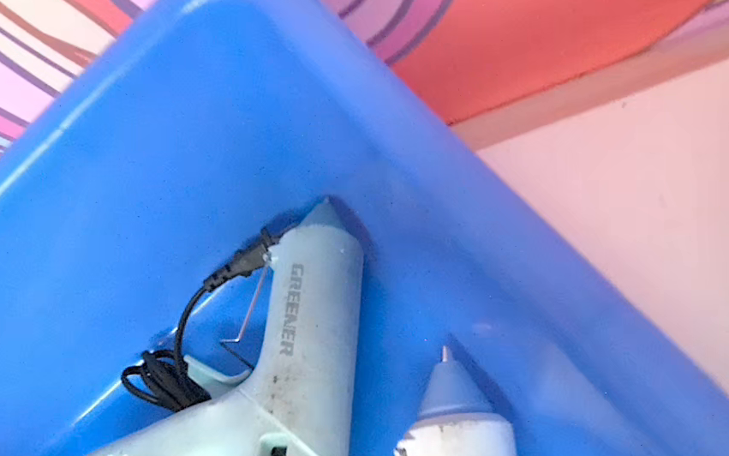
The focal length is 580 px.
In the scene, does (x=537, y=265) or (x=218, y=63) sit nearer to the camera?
(x=537, y=265)

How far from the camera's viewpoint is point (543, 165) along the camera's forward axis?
0.305m

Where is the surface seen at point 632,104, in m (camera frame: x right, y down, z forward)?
(0.126, -0.052, 0.305)

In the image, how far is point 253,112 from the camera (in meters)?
0.276

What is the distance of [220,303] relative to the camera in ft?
1.058

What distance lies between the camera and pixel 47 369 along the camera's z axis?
29.1 centimetres

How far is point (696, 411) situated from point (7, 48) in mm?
307

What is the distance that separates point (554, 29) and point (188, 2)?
18.0cm

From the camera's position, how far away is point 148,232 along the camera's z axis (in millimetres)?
285

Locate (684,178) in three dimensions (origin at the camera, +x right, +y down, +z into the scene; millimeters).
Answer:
(141, -17, 282)

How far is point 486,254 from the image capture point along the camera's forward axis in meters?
0.164

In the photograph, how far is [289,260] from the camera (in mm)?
272

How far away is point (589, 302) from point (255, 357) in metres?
0.197

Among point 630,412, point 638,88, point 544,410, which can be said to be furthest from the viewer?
point 638,88

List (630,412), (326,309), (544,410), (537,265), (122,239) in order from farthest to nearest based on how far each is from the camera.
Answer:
(122,239)
(326,309)
(544,410)
(537,265)
(630,412)

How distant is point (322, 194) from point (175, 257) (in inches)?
3.32

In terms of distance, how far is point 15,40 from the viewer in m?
0.274

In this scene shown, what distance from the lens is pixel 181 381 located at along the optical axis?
289 millimetres

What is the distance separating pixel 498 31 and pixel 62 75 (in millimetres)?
217

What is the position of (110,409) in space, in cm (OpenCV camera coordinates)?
(-15.0, 9.9, 31.4)

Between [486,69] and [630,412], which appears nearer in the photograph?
[630,412]

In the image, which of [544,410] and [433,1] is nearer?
[544,410]

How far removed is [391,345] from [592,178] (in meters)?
0.121
